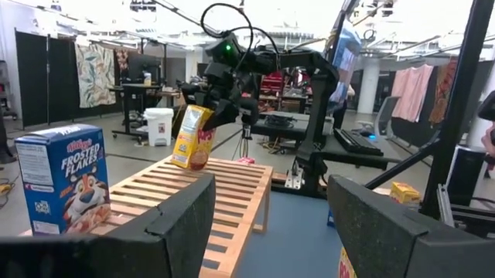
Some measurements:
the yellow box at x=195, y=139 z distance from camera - 49cm
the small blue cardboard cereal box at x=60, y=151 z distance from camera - 26cm
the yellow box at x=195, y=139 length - 13cm
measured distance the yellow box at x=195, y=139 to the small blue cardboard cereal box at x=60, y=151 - 25cm
